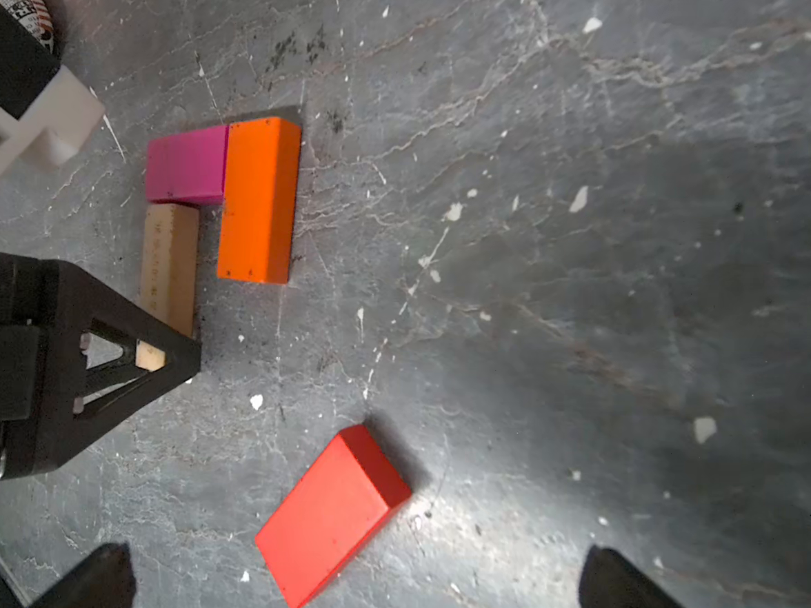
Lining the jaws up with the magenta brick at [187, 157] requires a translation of 8cm left and 5cm up.
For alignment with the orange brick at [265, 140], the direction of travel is left.
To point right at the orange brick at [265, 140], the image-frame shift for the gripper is up.
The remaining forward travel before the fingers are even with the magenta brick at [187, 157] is 15cm.
